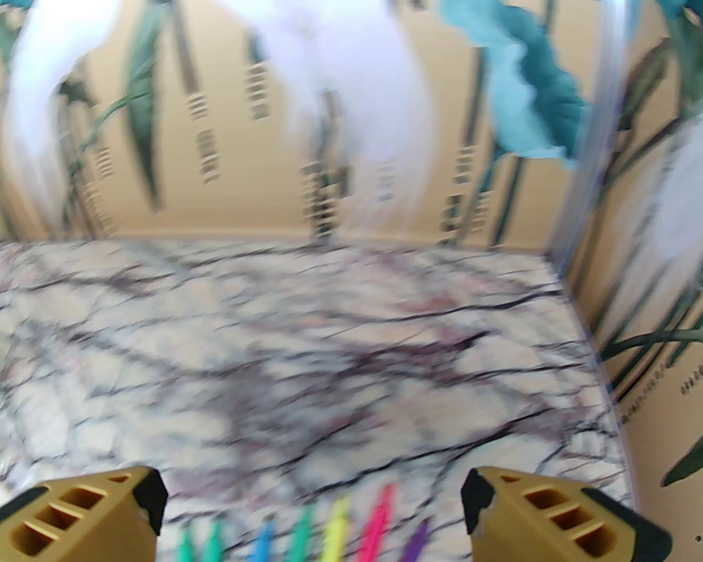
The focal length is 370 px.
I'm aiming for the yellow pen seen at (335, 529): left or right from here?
right
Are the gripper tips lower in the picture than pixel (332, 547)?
no
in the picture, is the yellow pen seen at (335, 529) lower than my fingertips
yes
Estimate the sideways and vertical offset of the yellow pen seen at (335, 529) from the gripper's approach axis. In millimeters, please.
13mm to the right; 197mm down
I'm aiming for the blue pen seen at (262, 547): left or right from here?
left
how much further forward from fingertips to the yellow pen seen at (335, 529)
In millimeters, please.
roughly 68mm
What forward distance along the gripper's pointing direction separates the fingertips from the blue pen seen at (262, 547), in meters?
roughly 0.052m
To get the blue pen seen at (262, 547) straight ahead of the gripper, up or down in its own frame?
down
